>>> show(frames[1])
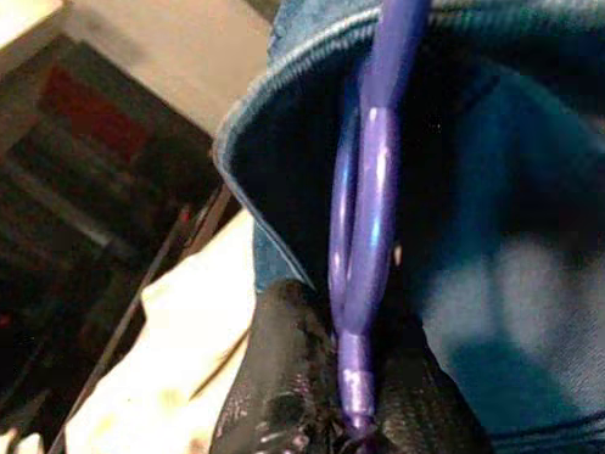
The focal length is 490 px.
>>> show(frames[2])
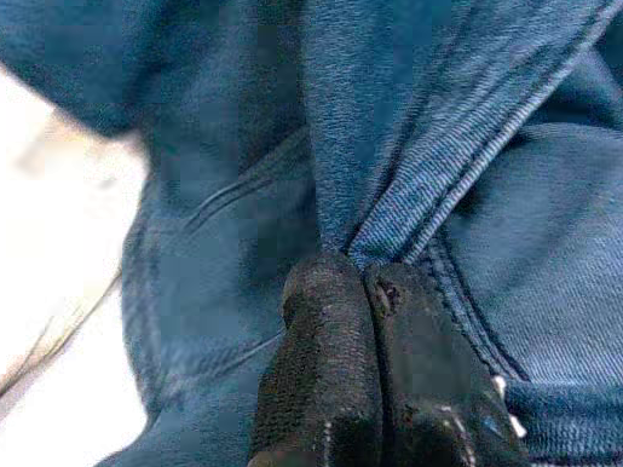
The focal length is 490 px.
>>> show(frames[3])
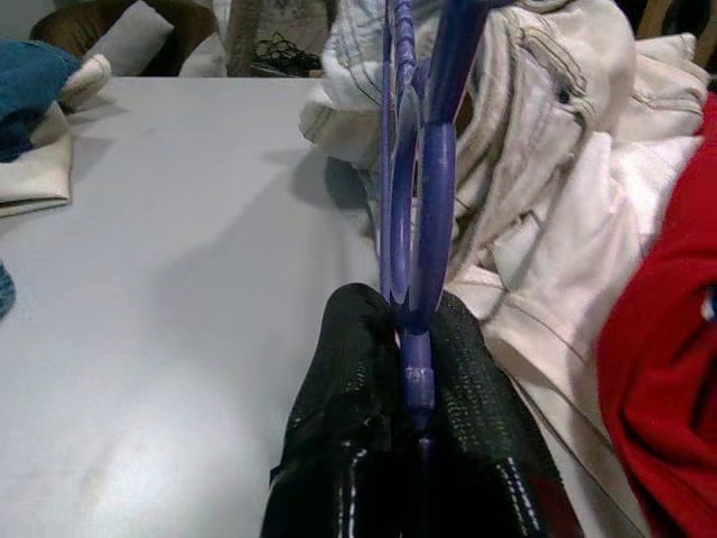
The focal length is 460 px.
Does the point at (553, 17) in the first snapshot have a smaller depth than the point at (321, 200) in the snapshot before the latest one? yes
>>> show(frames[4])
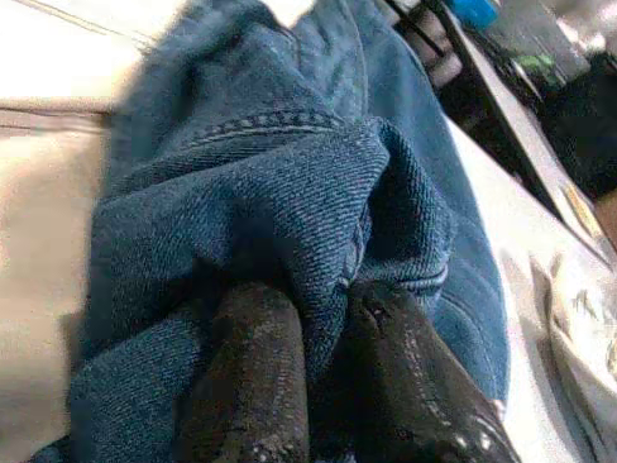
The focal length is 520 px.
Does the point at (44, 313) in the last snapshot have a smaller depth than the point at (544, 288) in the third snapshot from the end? no
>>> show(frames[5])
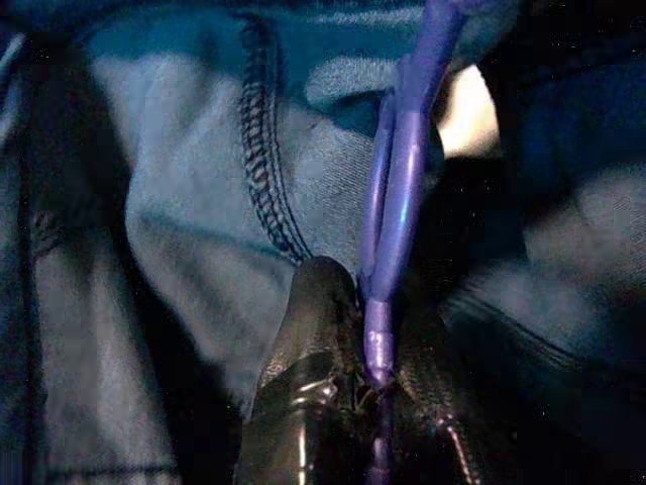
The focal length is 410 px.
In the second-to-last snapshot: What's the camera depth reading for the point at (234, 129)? 12.3 cm
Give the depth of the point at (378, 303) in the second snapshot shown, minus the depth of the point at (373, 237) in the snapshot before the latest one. -2.5 cm
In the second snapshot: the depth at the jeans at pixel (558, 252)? 9.5 cm
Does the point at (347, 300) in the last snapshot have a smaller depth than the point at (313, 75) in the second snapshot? yes
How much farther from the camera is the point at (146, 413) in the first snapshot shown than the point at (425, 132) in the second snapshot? 39.7 cm
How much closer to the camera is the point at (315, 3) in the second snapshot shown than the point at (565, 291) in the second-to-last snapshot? 39.0 cm
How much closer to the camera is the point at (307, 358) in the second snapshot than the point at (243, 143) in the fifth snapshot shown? 5.4 cm
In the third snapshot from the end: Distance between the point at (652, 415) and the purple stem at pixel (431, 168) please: 14.4 cm
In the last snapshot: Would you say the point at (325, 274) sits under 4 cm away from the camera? no
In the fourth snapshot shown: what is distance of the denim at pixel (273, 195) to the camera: 8.9 cm
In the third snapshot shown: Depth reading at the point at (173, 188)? 35.1 cm
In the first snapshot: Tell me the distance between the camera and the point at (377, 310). 6.7 cm
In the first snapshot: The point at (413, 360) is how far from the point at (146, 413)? 49.8 cm
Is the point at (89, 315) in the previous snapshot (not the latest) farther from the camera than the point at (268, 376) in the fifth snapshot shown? yes
